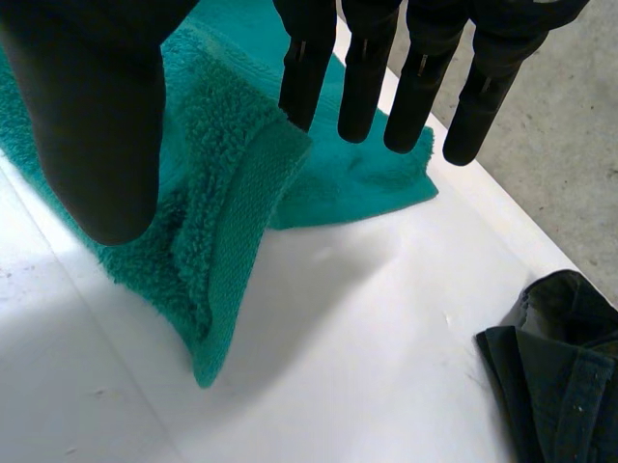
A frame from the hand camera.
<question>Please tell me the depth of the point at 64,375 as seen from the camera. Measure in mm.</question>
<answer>110 mm</answer>
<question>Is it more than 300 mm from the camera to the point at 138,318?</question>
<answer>No</answer>
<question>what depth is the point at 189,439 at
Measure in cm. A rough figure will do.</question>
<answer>12 cm</answer>
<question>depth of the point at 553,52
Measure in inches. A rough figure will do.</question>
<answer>18 in</answer>
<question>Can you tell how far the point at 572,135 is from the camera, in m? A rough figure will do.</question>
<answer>0.47 m</answer>
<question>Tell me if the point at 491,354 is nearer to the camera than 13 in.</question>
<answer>Yes</answer>
